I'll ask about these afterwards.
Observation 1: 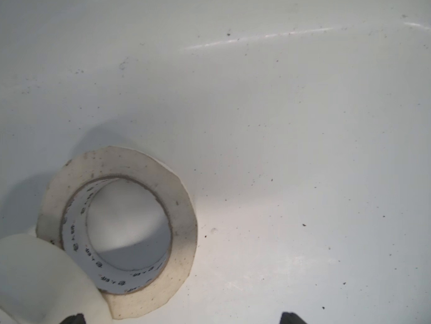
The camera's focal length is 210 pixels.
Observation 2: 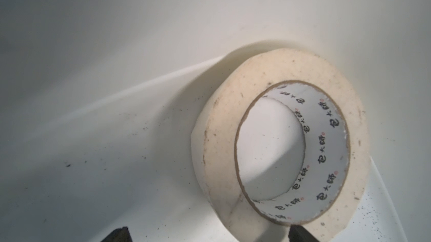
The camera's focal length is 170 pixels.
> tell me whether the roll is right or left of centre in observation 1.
Left.
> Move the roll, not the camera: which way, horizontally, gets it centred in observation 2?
Left.
